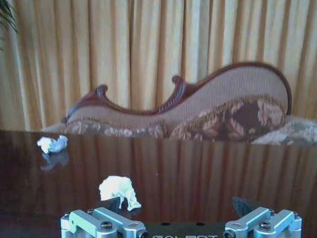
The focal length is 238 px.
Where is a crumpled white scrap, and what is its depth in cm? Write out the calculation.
Position in the image: (120, 191)
Opposite edges: (100, 193), (135, 193)
Size in pixels = 135 - 100 = 35 px
Physical size: about 4.4 cm
Distance = focal length * physical size / size in pixels = 238 * 4.4 / 35 = 29.9 cm
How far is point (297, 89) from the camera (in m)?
2.137
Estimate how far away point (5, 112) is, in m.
2.508
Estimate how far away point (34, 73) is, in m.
2.349
